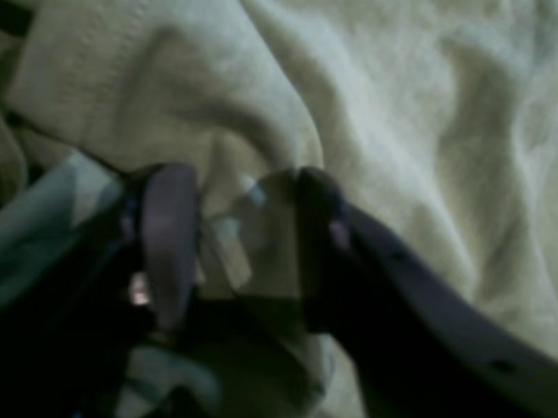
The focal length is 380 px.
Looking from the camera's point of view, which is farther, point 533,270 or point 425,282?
point 533,270

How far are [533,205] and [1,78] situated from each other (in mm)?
167

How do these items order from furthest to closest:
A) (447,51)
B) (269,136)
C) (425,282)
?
(447,51) → (269,136) → (425,282)

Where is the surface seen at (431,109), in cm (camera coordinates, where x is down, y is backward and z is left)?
(-3.3, -13.6, -5.0)

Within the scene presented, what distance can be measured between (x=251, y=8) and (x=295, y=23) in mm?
14

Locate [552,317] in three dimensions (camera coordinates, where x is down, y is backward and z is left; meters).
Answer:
(0.041, -0.153, -0.103)

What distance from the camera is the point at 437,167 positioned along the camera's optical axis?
13.7 cm

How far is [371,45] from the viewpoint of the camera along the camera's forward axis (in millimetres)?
126

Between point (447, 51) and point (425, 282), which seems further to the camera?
point (447, 51)

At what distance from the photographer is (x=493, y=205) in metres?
0.138

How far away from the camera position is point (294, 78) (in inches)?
4.60

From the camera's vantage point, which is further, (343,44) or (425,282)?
(343,44)

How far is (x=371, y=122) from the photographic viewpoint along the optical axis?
0.126 metres

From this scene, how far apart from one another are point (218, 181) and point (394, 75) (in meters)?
0.070

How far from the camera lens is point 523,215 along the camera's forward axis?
140 millimetres

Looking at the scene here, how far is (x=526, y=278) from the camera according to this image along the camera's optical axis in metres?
0.143

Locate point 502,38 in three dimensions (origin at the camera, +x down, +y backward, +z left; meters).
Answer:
(-0.057, -0.139, -0.074)

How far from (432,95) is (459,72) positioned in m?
0.012

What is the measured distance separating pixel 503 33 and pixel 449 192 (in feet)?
0.184

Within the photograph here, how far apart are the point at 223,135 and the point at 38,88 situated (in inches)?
1.73

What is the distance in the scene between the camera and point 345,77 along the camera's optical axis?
12.1 cm

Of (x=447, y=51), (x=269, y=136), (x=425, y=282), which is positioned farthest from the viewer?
(x=447, y=51)

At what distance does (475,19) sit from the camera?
13.7 centimetres
